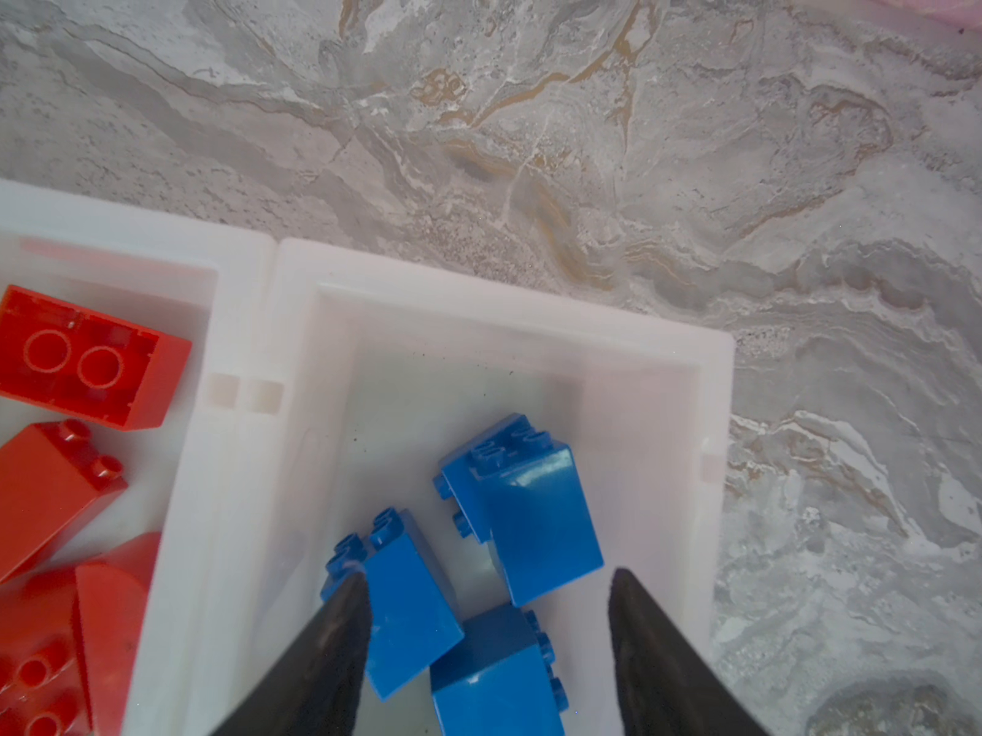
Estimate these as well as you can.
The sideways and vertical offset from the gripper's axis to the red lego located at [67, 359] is 5.3 in left and 1.1 in up.
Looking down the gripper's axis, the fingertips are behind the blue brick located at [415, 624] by 0.9 in.
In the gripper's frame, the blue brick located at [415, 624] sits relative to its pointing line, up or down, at 1.8 in down.
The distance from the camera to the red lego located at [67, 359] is 5.3 in.
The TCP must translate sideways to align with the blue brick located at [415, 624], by 0.9 in left.
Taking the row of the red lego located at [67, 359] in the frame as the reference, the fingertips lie below it.
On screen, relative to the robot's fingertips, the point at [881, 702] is lower.
